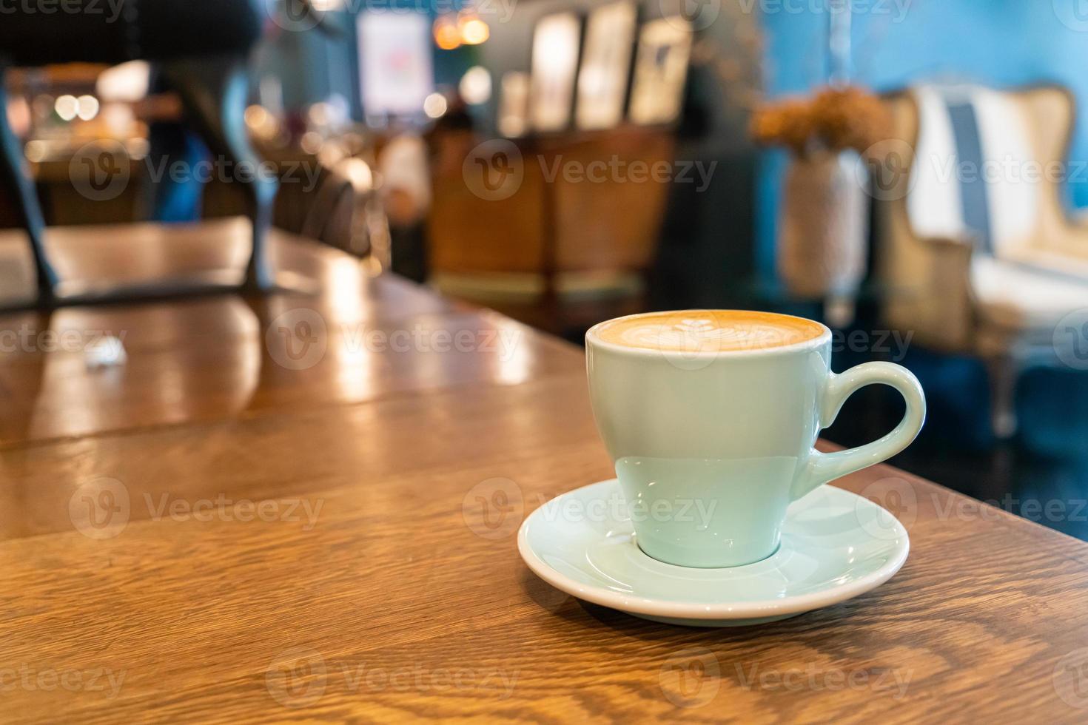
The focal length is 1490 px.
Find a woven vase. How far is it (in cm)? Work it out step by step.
Position in the image: (824, 225)
Edges: (819, 298), (828, 151)
Size in pixels = √((828 - 819)² + (298 - 151)²) = 147 px
True size ≈ 36.9 cm
Depth = focal length × true size / size in pixels = 1490 × 36.9 / 147 = 374.0 cm
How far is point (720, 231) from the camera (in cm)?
466.6
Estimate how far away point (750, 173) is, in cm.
450.0
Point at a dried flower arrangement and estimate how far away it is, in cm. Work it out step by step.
Position in the image: (823, 120)
Edges: (751, 126), (890, 117)
Size in pixels = √((890 - 751)² + (126 - 117)²) = 139 px
True size ≈ 34.2 cm
Depth = focal length × true size / size in pixels = 1490 × 34.2 / 139 = 366.6 cm
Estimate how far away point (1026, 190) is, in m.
3.834
